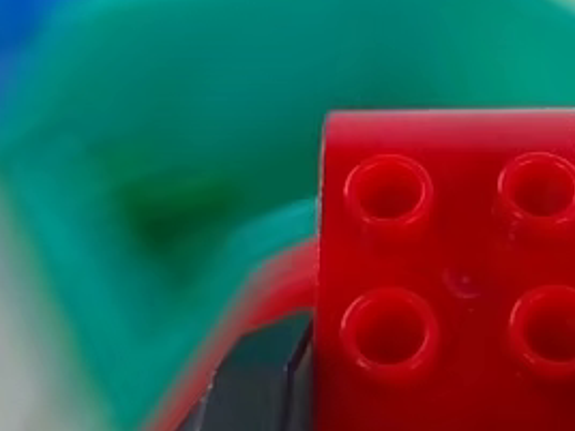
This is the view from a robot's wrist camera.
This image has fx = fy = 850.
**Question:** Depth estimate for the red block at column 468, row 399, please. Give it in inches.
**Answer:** Its depth is about 3.0in.

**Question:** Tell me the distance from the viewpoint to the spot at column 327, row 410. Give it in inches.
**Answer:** It's 3.1in away.

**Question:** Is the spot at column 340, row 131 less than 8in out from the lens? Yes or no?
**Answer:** Yes

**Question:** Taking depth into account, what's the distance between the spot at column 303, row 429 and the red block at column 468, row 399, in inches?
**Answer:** roughly 0.6in

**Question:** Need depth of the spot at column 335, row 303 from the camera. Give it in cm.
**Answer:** Close to 8.3cm.

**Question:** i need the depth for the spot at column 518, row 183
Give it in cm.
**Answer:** Depth: 8.7cm.

